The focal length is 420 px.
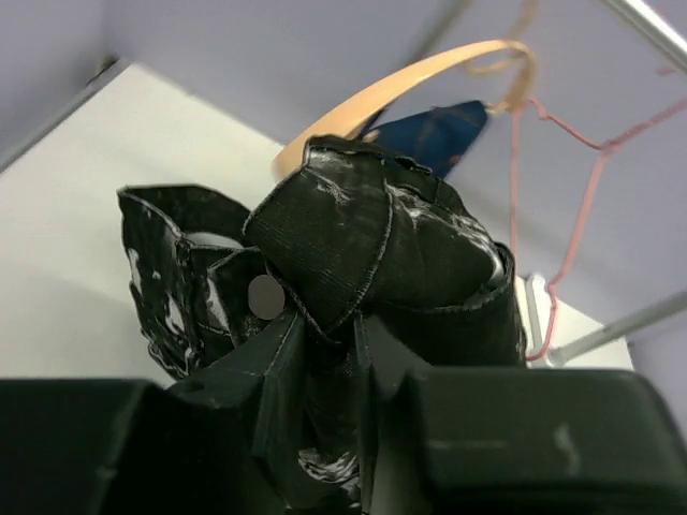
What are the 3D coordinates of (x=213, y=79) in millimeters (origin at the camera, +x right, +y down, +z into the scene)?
(-196, -269, 611)

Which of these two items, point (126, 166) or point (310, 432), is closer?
point (310, 432)

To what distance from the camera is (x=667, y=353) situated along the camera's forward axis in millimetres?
844

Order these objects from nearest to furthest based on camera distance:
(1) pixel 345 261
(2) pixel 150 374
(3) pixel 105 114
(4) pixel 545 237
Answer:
1. (1) pixel 345 261
2. (2) pixel 150 374
3. (3) pixel 105 114
4. (4) pixel 545 237

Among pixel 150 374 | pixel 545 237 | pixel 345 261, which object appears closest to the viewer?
pixel 345 261

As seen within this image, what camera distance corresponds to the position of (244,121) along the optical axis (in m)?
0.665

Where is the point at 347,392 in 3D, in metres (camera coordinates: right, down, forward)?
(0.000, 0.042, 0.136)

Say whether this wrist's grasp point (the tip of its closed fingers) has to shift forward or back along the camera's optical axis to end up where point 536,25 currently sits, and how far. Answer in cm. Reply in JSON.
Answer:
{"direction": "forward", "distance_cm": 32.4}

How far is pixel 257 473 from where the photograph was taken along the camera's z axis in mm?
66

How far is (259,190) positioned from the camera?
61.6cm

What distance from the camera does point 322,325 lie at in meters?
0.125

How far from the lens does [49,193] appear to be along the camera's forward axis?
0.470 metres

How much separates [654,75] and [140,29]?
0.661m

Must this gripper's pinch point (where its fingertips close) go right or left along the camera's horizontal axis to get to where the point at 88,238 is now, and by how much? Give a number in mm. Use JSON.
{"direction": "left", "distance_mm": 281}

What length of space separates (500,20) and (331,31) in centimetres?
20.0

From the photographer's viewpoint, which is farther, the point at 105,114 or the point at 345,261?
the point at 105,114

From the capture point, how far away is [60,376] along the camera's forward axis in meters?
0.382

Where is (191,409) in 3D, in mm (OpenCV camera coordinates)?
(-16, 15, 44)

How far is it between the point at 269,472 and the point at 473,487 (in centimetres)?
5.1

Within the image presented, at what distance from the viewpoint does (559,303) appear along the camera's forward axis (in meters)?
0.828

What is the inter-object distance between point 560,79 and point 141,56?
1.896ft

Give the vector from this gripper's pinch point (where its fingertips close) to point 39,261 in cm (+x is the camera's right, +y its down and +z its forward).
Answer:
(-31.0, -1.8, 27.7)

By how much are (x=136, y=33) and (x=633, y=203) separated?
776 mm

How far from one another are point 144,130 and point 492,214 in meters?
0.564

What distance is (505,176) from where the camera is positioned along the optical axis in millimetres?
664

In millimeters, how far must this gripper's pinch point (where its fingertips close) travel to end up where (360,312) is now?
26

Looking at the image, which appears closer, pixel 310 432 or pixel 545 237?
pixel 310 432
